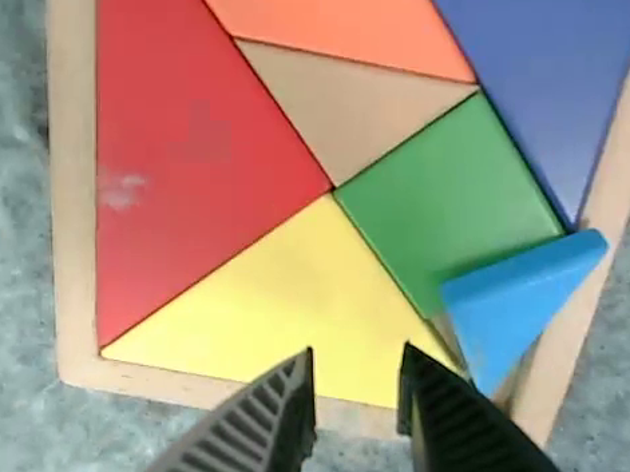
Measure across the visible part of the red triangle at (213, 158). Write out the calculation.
True span ≈ 4.4 cm
Edges: (98, 158), (313, 158)
Span in the image = 313 - 98 = 215 px
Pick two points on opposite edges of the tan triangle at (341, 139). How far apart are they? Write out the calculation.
True span ≈ 2.3 cm
Edges: (333, 182), (357, 62)
Span in the image = sqrt((357 - 333)^2 + (182 - 62)^2) = 122 px
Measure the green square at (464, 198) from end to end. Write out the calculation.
True span ≈ 3.4 cm
Edges: (379, 254), (524, 161)
Span in the image = sqrt((524 - 379)^2 + (254 - 161)^2) = 172 px
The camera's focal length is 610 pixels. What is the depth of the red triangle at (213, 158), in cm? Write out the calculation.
Distance from the camera = focal length * true span / span in the image = 610 * 4.4 / 215 = 12.5 cm
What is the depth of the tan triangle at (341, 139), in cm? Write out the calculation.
Distance from the camera = focal length * true span / span in the image = 610 * 2.3 / 122 = 11.5 cm
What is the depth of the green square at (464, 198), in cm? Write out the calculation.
Distance from the camera = focal length * true span / span in the image = 610 * 3.4 / 172 = 12.1 cm
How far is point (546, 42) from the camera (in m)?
0.11
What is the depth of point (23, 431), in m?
0.17
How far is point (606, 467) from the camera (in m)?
0.15
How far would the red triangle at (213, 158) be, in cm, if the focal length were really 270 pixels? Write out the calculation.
Distance from the camera = focal length * true span / span in the image = 270 * 4.4 / 215 = 5.5 cm
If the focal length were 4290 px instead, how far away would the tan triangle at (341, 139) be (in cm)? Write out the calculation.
Distance from the camera = focal length * true span / span in the image = 4290 * 2.3 / 122 = 80.9 cm
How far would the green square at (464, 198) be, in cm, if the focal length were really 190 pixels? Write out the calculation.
Distance from the camera = focal length * true span / span in the image = 190 * 3.4 / 172 = 3.8 cm
